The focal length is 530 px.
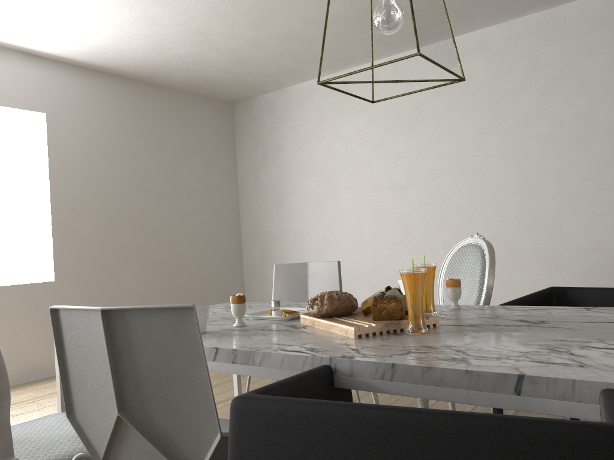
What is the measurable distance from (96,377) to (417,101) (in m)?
3.82

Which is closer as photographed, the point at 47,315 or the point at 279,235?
the point at 47,315

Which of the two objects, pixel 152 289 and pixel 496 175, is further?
pixel 152 289

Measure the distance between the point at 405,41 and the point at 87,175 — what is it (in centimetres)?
272

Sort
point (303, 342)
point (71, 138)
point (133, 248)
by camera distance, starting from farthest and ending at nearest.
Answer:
point (133, 248), point (71, 138), point (303, 342)

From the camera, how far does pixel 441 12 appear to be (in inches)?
58.1

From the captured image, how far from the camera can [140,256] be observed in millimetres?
4561

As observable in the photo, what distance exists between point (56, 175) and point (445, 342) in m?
3.63

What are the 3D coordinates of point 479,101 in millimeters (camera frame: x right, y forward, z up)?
(1314, 4040, 977)

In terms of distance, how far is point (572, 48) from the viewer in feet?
12.0

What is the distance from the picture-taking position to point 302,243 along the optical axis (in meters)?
5.08

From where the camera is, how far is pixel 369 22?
3.76m

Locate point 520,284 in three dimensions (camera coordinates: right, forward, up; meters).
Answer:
(1.56, 3.88, -0.40)

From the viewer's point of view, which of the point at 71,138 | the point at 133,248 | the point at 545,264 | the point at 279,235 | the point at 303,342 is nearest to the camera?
the point at 303,342

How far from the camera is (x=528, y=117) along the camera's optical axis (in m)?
3.83

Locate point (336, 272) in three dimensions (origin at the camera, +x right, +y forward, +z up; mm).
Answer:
(144, 2638, -210)

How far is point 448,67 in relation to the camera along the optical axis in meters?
1.43

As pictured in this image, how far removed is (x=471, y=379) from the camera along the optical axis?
37.7 inches

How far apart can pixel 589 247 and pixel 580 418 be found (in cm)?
313

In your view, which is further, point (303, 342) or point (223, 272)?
point (223, 272)

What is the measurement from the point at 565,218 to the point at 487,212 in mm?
538

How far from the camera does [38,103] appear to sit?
155 inches

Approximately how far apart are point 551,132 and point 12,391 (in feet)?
13.3
